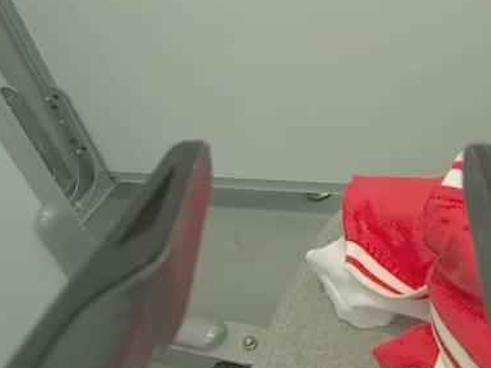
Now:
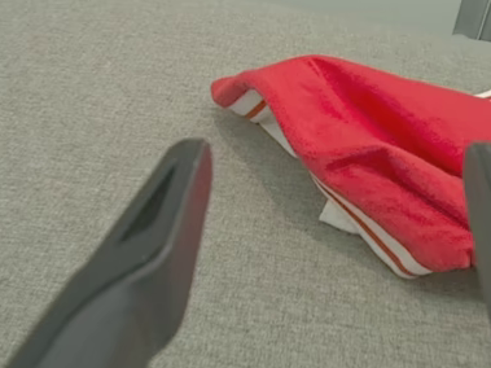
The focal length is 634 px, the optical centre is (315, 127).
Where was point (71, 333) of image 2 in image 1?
on the gripper
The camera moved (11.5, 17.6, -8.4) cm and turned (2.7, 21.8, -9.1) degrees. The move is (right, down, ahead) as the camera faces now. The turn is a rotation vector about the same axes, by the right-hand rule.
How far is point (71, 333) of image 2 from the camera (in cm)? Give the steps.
Same point in image 1: it moves with the camera, so can't triangulate
Depth ≈ 6.9 cm
